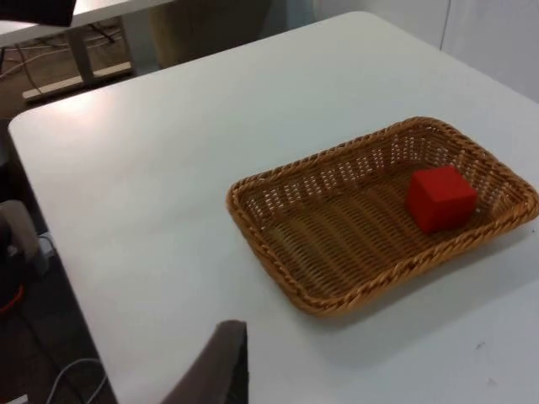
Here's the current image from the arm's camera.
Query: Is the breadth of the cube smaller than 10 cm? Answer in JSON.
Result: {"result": true}
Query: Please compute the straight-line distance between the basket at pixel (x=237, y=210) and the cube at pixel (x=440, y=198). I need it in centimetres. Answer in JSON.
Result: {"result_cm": 20.7}
